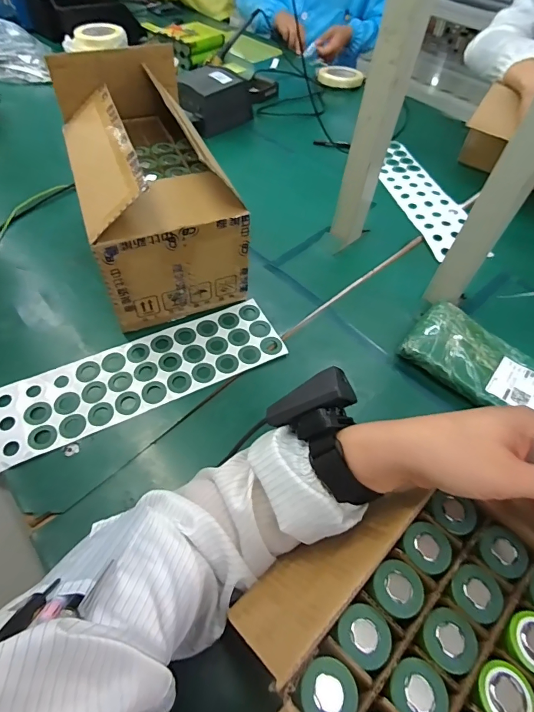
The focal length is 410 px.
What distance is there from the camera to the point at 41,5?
1163 mm

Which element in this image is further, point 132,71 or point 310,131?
point 310,131

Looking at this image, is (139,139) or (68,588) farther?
(139,139)

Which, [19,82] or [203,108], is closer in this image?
[203,108]

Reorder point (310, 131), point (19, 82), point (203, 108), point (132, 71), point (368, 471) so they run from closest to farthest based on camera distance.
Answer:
point (368, 471) → point (132, 71) → point (203, 108) → point (310, 131) → point (19, 82)

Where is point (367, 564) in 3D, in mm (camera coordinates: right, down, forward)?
(68, 141, 292)

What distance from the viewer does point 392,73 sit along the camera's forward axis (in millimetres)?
481

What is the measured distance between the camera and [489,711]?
258mm

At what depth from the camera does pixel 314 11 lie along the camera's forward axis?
4.220 ft

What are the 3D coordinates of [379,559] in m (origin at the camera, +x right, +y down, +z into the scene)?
(0.077, 0.139, 0.295)

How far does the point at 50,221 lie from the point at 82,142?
0.794 feet

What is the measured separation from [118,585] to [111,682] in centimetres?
6.1

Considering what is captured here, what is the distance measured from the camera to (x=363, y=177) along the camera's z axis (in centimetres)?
59.9

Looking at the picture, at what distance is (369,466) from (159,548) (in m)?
0.17

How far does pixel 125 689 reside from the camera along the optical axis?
0.22 meters

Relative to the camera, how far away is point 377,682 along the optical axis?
0.26m

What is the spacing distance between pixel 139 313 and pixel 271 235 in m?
0.29

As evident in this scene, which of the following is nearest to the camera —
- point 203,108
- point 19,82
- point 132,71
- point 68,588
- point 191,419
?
point 68,588

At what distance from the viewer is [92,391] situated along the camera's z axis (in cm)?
52.0

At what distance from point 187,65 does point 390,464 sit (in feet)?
4.22

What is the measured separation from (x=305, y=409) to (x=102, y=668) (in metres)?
0.20

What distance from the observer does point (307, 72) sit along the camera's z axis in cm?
115.0

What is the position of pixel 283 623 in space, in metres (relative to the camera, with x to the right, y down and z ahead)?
(0.011, 0.178, 0.287)
